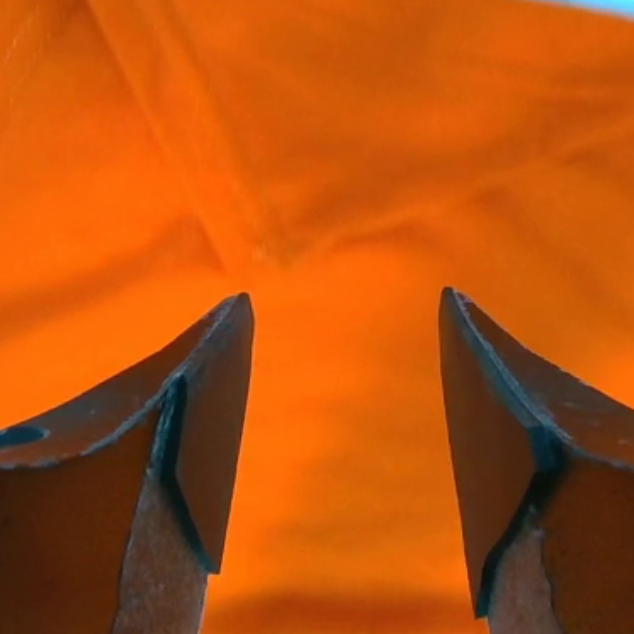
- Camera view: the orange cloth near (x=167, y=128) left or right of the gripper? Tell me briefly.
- Should be left.
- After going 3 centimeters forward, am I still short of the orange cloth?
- yep
